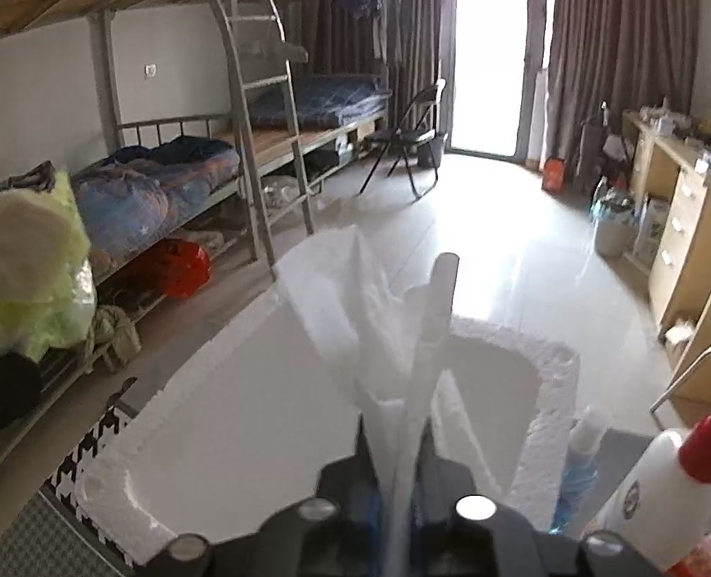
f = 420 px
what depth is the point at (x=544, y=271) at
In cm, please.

198.4

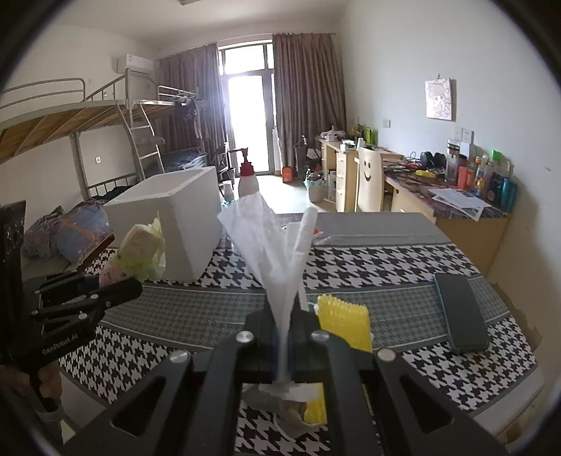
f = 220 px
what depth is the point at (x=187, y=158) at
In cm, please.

306.7

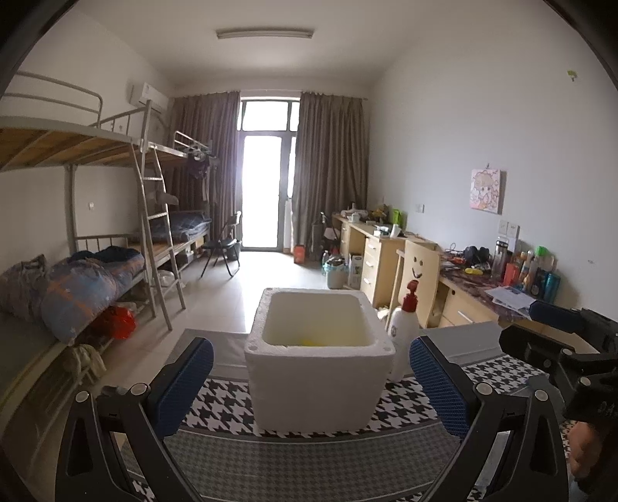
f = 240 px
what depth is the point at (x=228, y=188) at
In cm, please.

339.8

